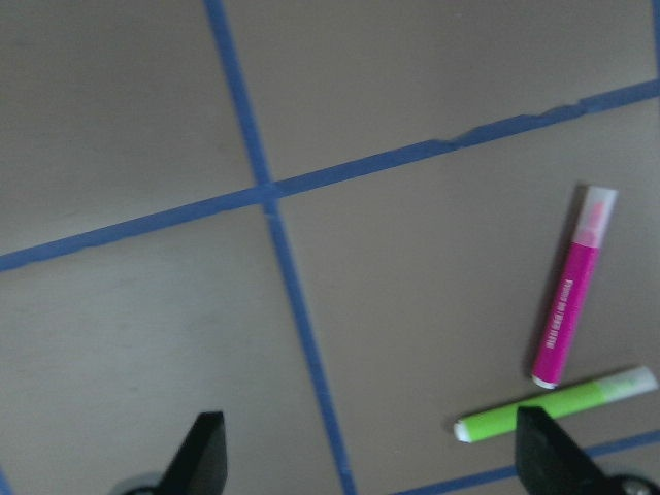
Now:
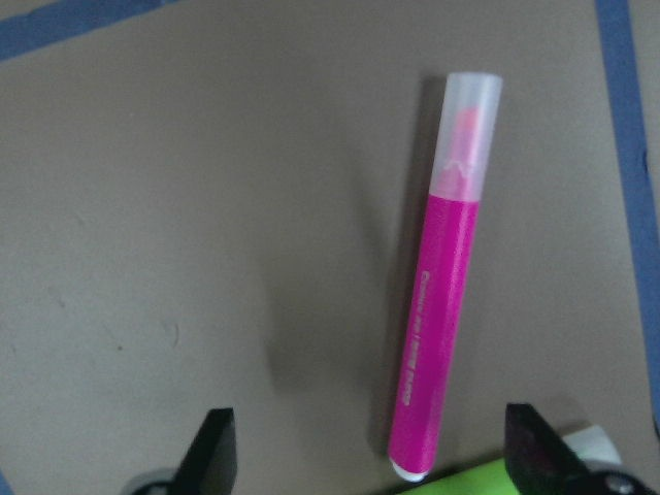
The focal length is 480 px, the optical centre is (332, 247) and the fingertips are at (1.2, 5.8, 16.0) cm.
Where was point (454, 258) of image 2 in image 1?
[584, 274]
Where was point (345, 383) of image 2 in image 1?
[513, 336]
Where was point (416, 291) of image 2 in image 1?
[560, 291]
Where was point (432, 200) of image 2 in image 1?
[575, 245]
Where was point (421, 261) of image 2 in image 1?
[564, 275]
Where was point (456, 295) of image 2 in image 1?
[583, 293]
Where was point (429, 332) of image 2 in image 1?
[568, 311]
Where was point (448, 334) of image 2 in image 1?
[576, 312]
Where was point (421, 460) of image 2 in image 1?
[554, 377]
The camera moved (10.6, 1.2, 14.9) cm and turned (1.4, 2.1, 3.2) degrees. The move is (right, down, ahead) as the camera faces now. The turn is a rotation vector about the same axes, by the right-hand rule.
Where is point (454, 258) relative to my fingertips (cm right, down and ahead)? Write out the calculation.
In image 1: (584, 274)
Lens distortion: small
Without the rotation = (584, 274) rotated by (-1.4, -2.1, -3.2) degrees = (564, 272)
Disparity in x = 564 - 454 = 110 px
Pixels from centre = 564 - 332 = 232 px
Depth = (focal length · move right - pixels from centre · move ahead) / disparity = (480 · 10.6 - 232 · 14.9) / 110 = (5088 - 3456.8) / 110 = 1631.2 / 110 = 14.8 cm
Right of the camera = (x - centre x) · depth / focal length = (454 - 332) · 14.8 / 480 = 3.8 cm
Down from the camera = (y - centre y) · depth / focal length = (258 - 247) · 14.8 / 480 = 0.3 cm
From the fingertips = (right, down, depth) - fingertips = (3.8, 0.3, 14.8) - (1.2, 5.8, 16.0) = (2.6, -5.5, -1.2) cm
Would the fingertips close on that exact spot? no
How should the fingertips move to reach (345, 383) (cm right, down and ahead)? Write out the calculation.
In image 1: (513, 336)
Lens distortion: small
Without the rotation = (513, 336) rotated by (-1.4, -2.1, -3.2) degrees = (499, 337)
Disparity in x = 499 - 345 = 154 px
Pixels from centre = 499 - 332 = 167 px
Depth = (focal length · move right - pixels from centre · move ahead) / disparity = (480 · 10.6 - 167 · 14.9) / 154 = (5088 - 2488.3) / 154 = 2599.7 / 154 = 16.9 cm
Right of the camera = (x - centre x) · depth / focal length = (345 - 332) · 16.9 / 480 = 0.5 cm
Down from the camera = (y - centre y) · depth / focal length = (383 - 247) · 16.9 / 480 = 4.8 cm
From the fingertips = (right, down, depth) - fingertips = (0.5, 4.8, 16.9) - (1.2, 5.8, 16.0) = (-0.7, -1.0, 0.9) cm
Would the fingertips close on that exact spot? maybe
